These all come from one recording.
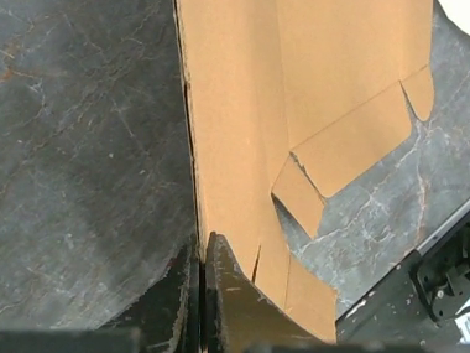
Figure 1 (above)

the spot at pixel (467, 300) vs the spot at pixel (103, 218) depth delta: 0.196 m.
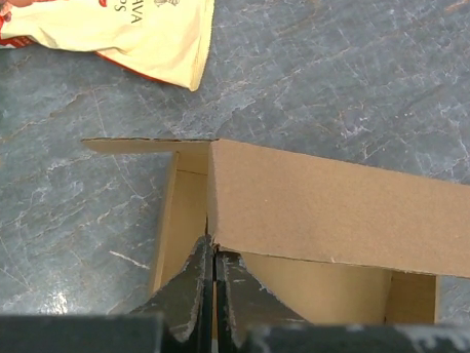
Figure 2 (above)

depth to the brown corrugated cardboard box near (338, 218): 0.146 m.
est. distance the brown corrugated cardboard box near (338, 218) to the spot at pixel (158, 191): 0.267 m.
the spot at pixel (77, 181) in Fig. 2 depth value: 0.371 m.
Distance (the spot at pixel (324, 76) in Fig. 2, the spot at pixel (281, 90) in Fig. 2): 0.056 m.
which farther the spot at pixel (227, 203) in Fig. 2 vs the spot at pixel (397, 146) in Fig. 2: The spot at pixel (397, 146) in Fig. 2.
